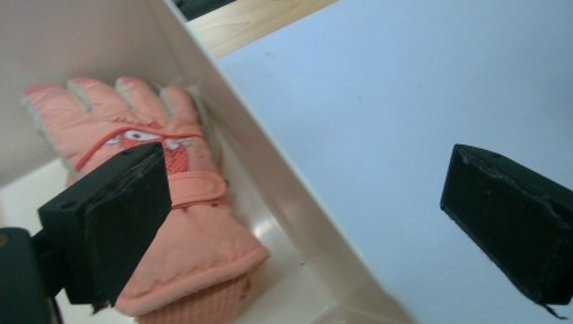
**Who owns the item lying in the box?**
Can't tell from the photo

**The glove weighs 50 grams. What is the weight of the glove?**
The glove weighs 50 grams.

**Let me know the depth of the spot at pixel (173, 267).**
15.7 centimeters

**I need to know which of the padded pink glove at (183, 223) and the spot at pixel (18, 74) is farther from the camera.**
the spot at pixel (18, 74)

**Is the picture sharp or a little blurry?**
A little blurry

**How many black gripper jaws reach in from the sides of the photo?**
Two black gripper jaws are visible.

